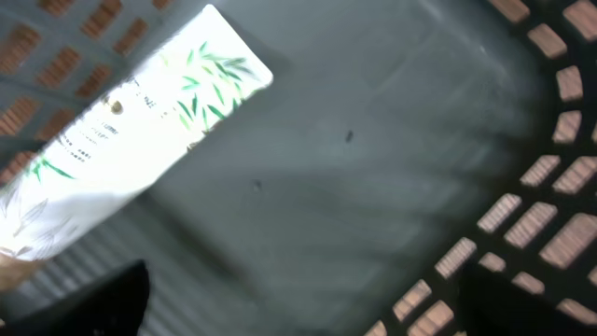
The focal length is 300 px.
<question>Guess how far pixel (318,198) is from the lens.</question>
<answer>Around 20.7 centimetres.</answer>
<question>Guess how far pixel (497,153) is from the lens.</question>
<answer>It's about 19.4 centimetres away.</answer>
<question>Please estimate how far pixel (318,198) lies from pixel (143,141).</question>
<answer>Somewhere around 11.7 centimetres.</answer>
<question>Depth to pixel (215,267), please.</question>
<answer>Pixel (215,267) sits about 21.3 centimetres away.</answer>
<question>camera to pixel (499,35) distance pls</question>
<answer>18.8 centimetres.</answer>
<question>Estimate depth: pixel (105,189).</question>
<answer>Roughly 18.8 centimetres from the viewpoint.</answer>
